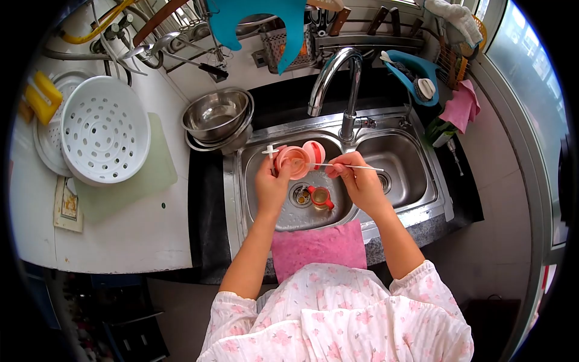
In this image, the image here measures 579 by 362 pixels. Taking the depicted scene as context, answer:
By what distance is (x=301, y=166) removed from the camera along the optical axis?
38.5cm

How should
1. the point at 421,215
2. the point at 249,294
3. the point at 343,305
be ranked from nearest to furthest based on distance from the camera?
the point at 343,305
the point at 249,294
the point at 421,215

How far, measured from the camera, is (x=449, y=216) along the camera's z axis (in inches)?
18.84

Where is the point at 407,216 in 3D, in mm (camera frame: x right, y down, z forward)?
(370, 115, 506)

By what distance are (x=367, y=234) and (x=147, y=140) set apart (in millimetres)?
619

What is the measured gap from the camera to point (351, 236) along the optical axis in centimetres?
50.8

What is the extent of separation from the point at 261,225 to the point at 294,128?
0.430m

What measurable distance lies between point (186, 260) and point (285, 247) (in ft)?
1.029

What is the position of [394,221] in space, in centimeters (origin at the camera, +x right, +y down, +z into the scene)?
(18.0, 7.2, 28.5)

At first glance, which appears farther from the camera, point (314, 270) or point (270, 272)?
point (270, 272)

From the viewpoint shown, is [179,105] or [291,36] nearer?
[291,36]

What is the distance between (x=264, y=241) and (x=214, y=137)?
1.301 ft

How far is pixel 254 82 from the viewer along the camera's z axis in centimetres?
61.5

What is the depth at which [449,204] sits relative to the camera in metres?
0.488

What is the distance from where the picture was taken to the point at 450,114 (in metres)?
0.372

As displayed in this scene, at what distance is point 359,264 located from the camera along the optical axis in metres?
0.481

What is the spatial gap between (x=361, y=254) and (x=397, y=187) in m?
0.377

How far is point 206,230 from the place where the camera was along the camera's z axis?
0.573 meters

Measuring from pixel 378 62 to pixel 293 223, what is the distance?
740mm

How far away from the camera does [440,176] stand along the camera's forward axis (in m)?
0.523

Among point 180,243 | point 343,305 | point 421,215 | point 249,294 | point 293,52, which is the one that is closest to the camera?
point 343,305

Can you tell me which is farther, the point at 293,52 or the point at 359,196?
the point at 293,52

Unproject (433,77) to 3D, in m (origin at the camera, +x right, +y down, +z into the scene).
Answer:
(0.475, -0.347, 0.409)
